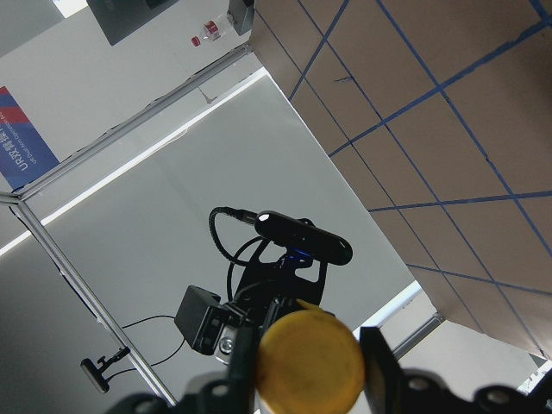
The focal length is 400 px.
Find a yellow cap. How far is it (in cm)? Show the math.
Location: (309, 358)
Endpoints: (257, 358), (362, 358)
Apparent size = 362 - 257 = 105 px
Actual size ~ 3.9 cm
Distance = focal length * actual size / apparent size = 400 * 3.9 / 105 = 14.9 cm
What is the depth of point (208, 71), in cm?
140.8
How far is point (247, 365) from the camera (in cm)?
13.5
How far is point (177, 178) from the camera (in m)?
2.11
